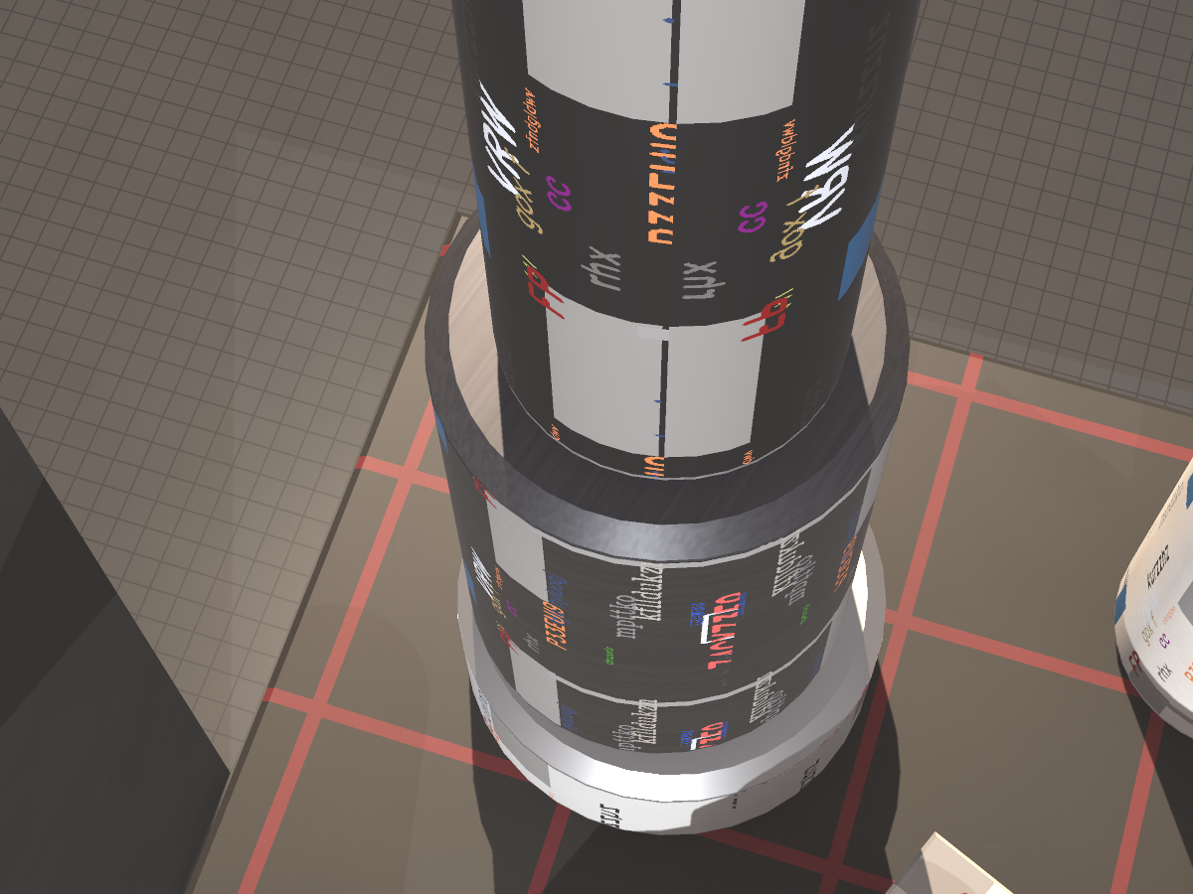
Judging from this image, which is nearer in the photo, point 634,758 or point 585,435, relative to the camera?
point 585,435

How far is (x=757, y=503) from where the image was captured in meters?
0.32

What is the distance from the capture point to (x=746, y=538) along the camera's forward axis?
0.32 m

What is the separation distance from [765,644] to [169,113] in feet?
3.59

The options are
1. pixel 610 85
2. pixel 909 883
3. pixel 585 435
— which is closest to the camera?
pixel 610 85

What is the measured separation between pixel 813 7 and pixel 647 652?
0.16m

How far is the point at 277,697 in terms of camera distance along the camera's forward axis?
45.5 cm

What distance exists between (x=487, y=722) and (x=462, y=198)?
3.089 feet

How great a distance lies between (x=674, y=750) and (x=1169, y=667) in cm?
10.1

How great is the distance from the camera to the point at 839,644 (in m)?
0.42

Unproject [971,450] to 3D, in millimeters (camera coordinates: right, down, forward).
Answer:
(82, 1, 476)

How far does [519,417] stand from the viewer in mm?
321

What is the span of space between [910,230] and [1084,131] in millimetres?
134

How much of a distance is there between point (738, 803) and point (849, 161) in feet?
0.67

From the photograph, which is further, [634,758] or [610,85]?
[634,758]

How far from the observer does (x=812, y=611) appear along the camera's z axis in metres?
0.36

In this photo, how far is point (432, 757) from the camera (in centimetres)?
45.0

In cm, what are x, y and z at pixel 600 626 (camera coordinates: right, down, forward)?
(0.1, 2.9, 34.7)

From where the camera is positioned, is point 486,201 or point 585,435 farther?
point 585,435

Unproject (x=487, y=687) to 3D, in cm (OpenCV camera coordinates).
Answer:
(-2.1, 4.7, 42.2)

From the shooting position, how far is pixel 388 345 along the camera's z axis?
4.322 feet

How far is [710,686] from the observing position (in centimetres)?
37.4

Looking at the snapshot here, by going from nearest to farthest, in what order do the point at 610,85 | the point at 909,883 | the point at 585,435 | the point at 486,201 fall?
the point at 610,85, the point at 486,201, the point at 585,435, the point at 909,883
